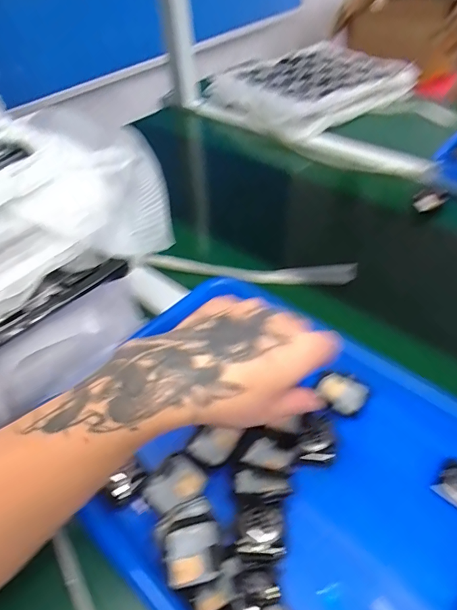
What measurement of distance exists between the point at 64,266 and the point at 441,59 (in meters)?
1.79

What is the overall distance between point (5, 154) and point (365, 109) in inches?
27.02

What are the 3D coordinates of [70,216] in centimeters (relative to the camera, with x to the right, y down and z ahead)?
(-11.2, -6.3, 30.6)

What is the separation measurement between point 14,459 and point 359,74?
0.87 metres

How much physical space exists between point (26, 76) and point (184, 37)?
590 millimetres

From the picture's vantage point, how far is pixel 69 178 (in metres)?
0.31

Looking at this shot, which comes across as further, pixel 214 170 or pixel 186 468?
pixel 214 170

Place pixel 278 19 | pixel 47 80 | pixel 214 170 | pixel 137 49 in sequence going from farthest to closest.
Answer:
pixel 278 19 → pixel 137 49 → pixel 47 80 → pixel 214 170

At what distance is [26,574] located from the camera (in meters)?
0.28

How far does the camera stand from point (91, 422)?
0.723 feet

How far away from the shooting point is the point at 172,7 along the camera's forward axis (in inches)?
28.45

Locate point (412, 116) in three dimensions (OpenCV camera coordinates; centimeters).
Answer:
(33.5, -34.3, 78.1)

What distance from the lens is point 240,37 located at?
155.5 cm

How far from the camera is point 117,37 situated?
1.33 meters

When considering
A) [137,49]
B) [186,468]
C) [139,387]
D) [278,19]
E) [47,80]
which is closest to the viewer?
[139,387]

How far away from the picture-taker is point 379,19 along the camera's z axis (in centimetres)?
164.9

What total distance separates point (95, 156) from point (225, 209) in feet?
2.58

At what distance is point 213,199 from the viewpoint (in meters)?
1.06

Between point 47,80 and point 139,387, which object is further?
point 47,80

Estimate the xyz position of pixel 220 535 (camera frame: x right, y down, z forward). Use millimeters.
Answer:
(-5, 157, 293)

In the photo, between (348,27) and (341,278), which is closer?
(341,278)

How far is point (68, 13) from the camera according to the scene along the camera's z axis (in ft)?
3.53
